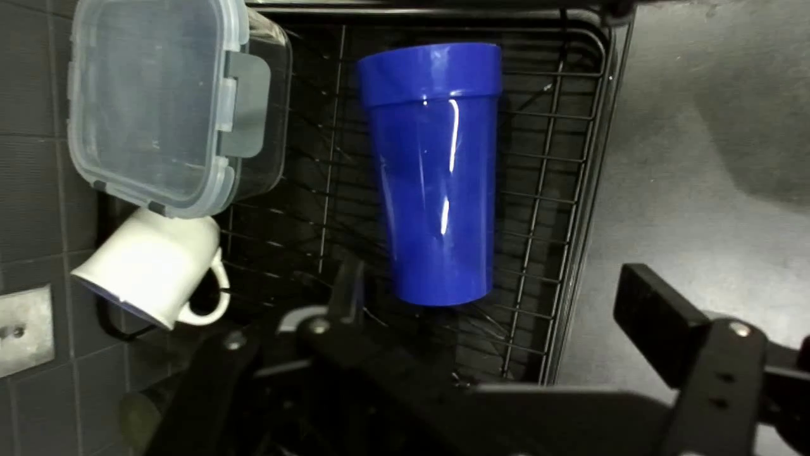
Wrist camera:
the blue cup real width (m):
0.072
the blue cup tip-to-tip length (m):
0.152
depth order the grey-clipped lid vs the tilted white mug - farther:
tilted white mug
